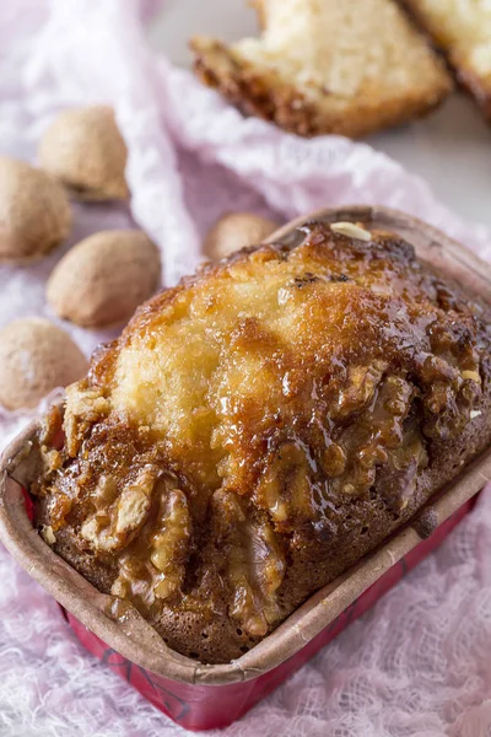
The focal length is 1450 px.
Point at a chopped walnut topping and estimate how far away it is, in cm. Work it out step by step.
Pixel: (251, 565)
Edges: (232, 494), (264, 634)
Apparent size = sqrt((264 - 232)^2 + (634 - 494)^2) = 144 px
Physical size ≈ 3.2 cm
Distance from the camera = focal length * physical size / apparent size = 1450 * 3.2 / 144 = 32.2 cm
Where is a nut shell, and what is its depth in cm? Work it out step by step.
Pixel: (104, 278)
Edges: (53, 308), (156, 248)
Apparent size = sqrt((156 - 53)^2 + (308 - 248)^2) = 119 px
Physical size ≈ 3.5 cm
Distance from the camera = focal length * physical size / apparent size = 1450 * 3.5 / 119 = 42.6 cm
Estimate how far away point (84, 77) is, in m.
0.481
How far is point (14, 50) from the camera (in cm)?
50.6
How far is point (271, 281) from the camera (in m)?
0.349
